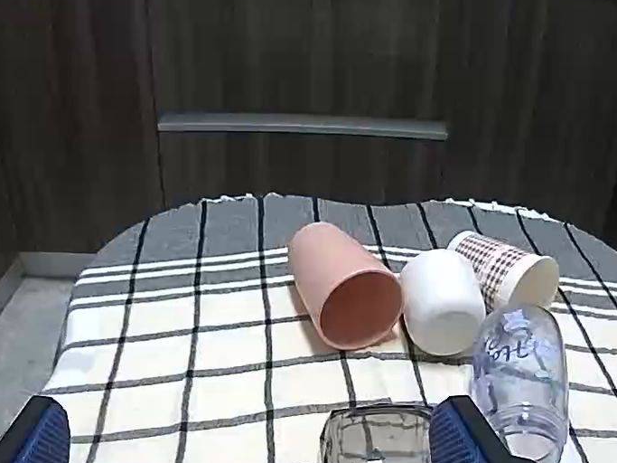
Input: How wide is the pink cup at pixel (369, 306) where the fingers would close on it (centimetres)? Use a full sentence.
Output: From the image, the width of the pink cup at pixel (369, 306) is estimated at 6.8 centimeters.
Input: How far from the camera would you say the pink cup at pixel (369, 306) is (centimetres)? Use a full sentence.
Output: From the lens, the pink cup at pixel (369, 306) is about 45.2 centimeters away.
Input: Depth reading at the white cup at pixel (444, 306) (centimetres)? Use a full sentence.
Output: From where the picture was taken, the white cup at pixel (444, 306) is about 40.2 centimeters away.
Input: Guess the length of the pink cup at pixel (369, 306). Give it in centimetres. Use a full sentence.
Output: The physical length of the pink cup at pixel (369, 306) comes to roughly 11.8 centimeters.
